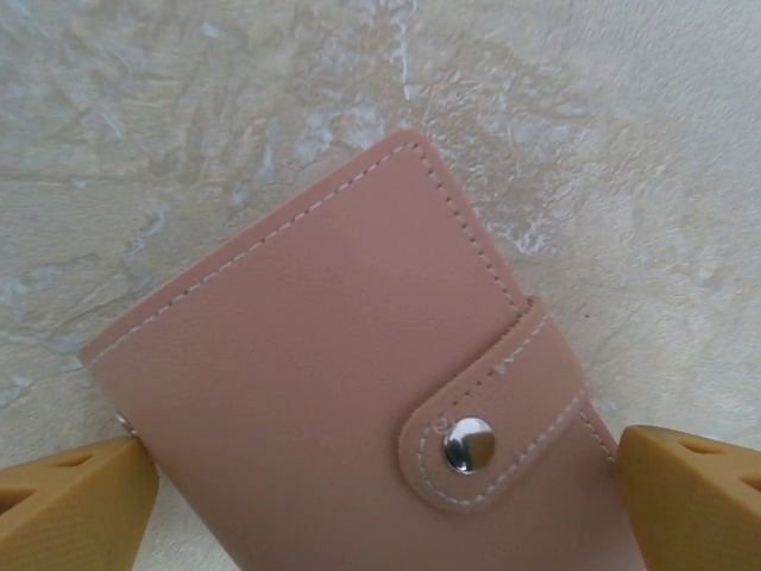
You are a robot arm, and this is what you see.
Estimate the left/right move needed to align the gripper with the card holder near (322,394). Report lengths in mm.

Probably 10mm left.

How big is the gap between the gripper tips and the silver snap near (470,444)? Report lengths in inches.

About 0.8in.

